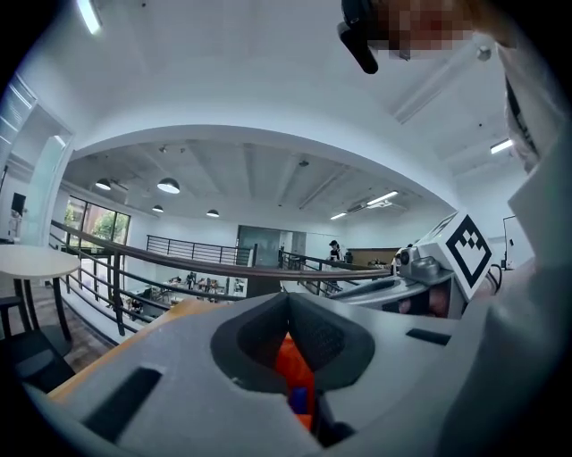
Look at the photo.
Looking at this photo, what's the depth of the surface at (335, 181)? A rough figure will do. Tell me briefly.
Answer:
Estimated at 14 feet.
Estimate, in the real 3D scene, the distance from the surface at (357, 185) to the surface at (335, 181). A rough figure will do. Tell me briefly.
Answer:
Approximately 3 feet.
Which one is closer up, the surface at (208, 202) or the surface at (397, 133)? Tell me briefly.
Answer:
The nearer one is the surface at (397, 133).
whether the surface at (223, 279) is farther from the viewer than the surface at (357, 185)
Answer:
Yes.
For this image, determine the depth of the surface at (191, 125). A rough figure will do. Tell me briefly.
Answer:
3 feet or so.
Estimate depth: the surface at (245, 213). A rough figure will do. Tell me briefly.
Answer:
The camera is 20 feet from the surface at (245, 213).
